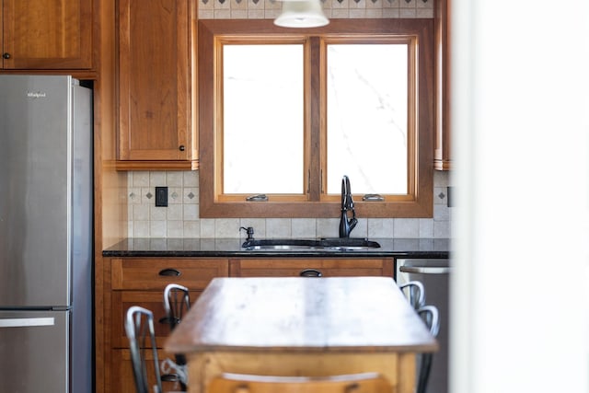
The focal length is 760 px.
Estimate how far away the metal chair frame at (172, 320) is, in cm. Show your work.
Opposite edges: (182, 285), (181, 389)
Actual span: about 37.1 cm
Apparent span = sqrt((182 - 181)^2 + (389 - 285)^2) = 104 px
Distance = focal length * actual span / apparent span = 760 * 37.1 / 104 = 271.1 cm
